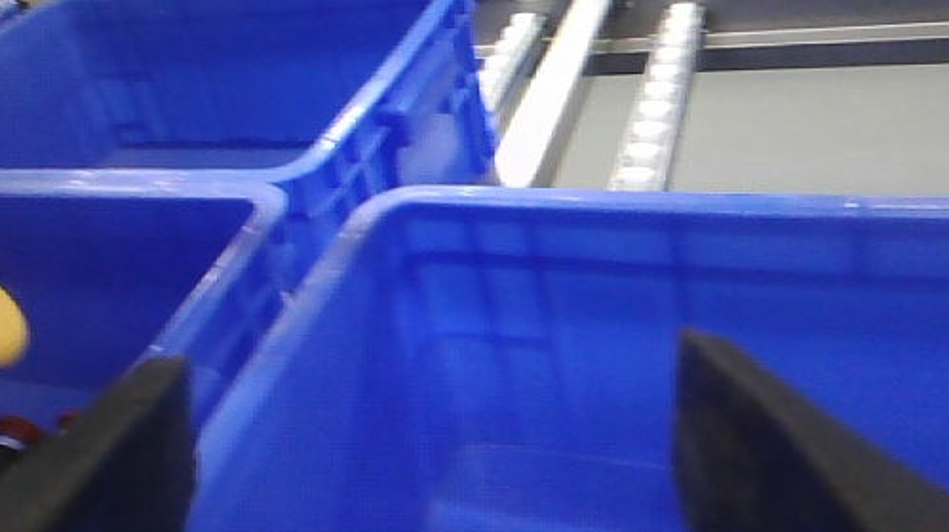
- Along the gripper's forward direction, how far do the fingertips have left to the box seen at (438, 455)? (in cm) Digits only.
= 28.9
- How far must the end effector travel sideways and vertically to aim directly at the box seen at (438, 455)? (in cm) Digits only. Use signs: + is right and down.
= (1.0, 23.2)
